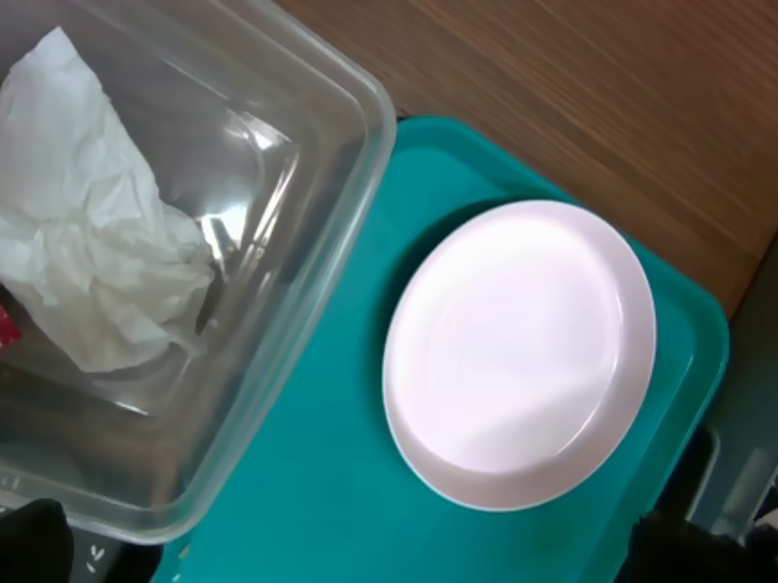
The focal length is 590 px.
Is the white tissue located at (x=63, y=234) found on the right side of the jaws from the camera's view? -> No.
